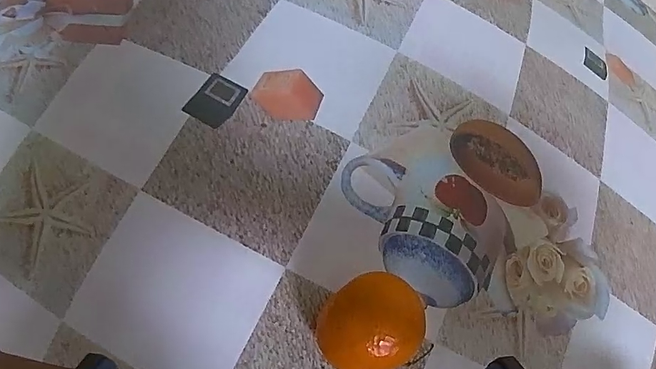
(1) Grasp planning: width of the orange @ (371, 327) in centimetres? Digits only.
Solution: 3.6
(2) In this picture, how far from the camera is the orange @ (371, 327) in centimetres? Digits only.
Solution: 13.3
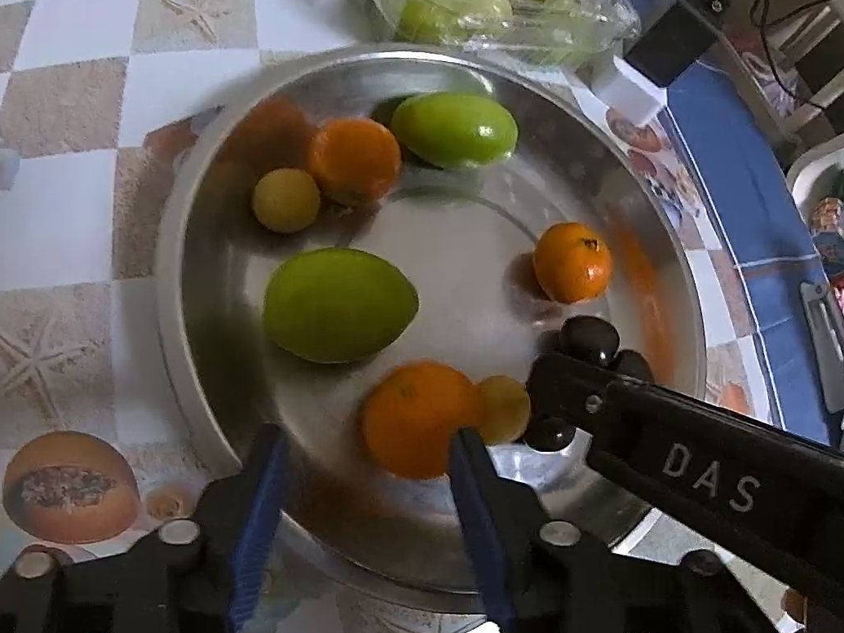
(3) Grasp planning: width of the green fruit @ (334, 303) in centimetres? Digits only.
Solution: 5.2
(4) In this picture, how far from the camera is the orange @ (420, 403) in centimetres? Digits only.
Solution: 15.6
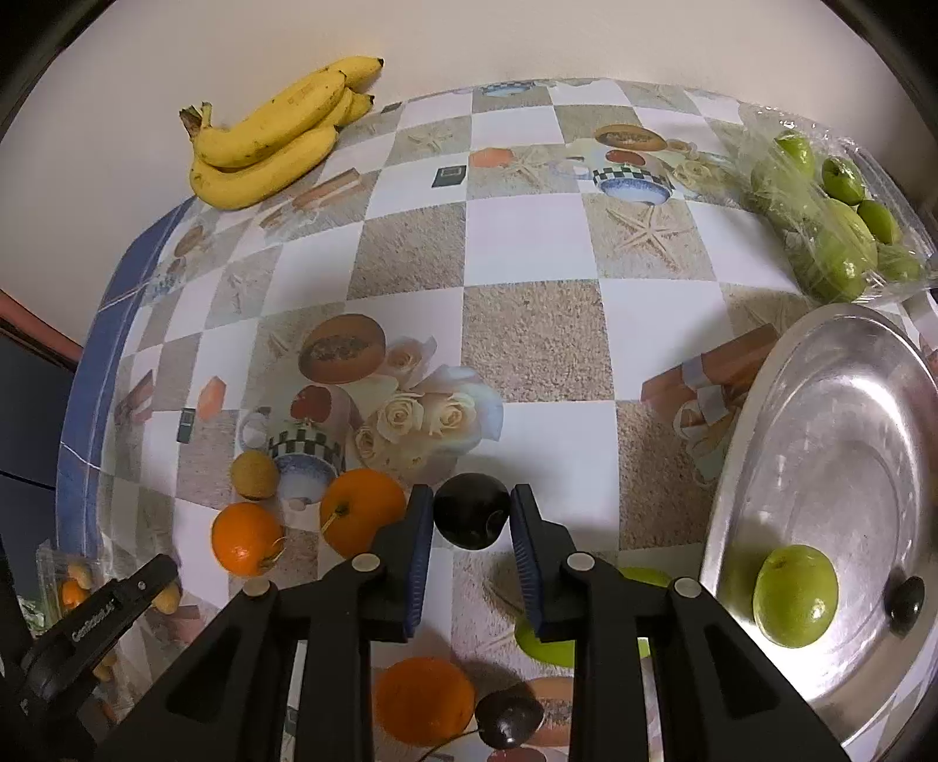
(5) Grasp planning: width of the dark round fruit @ (470, 503) in centimetres? Digits only.
Solution: 2.6
(6) In this picture, how far from the camera is the dark round fruit @ (470, 503) in centimetres? Digits only.
Solution: 11.8
